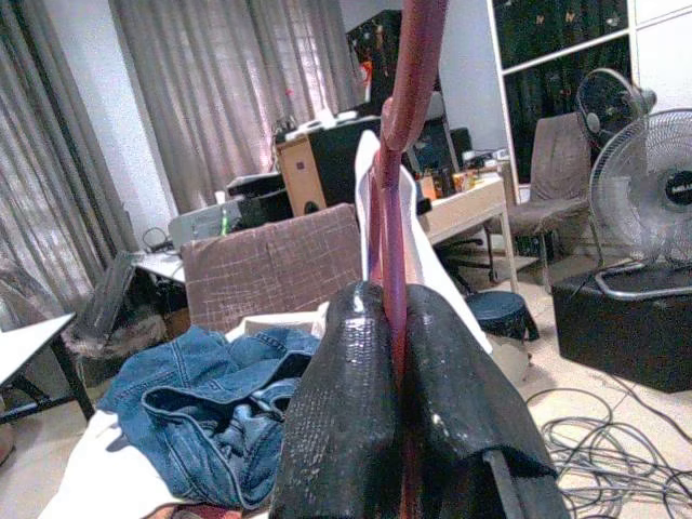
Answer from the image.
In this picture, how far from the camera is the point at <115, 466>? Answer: Approximately 43.3 cm.
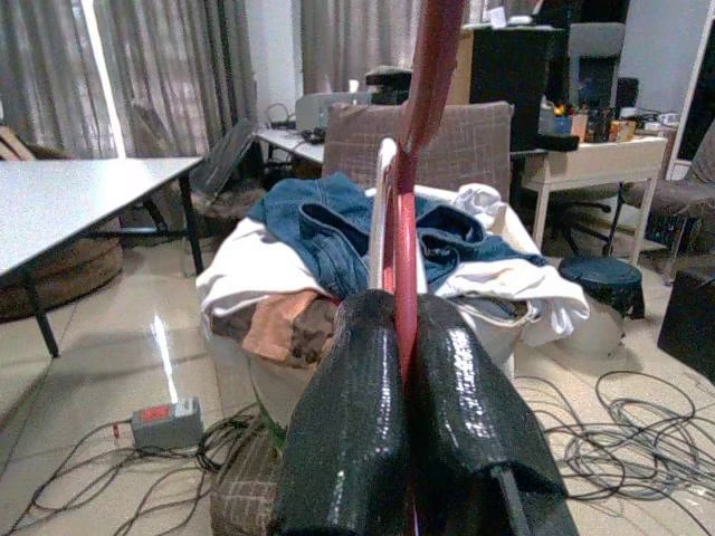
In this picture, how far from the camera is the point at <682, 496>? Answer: Approximately 100.6 cm.
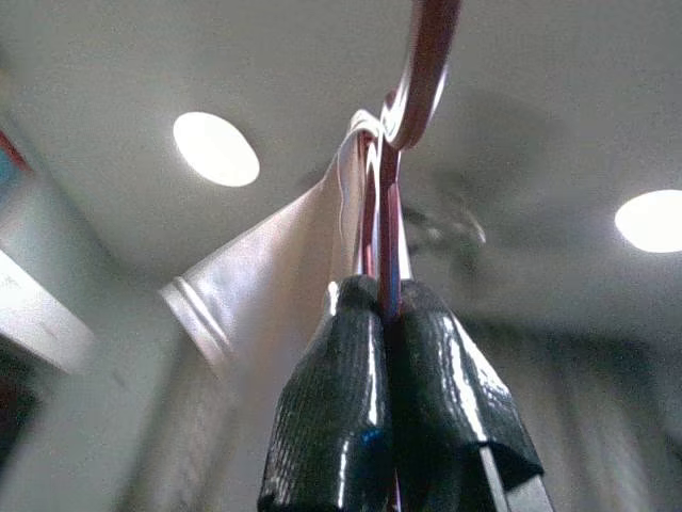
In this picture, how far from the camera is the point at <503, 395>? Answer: Approximately 6.2 cm.
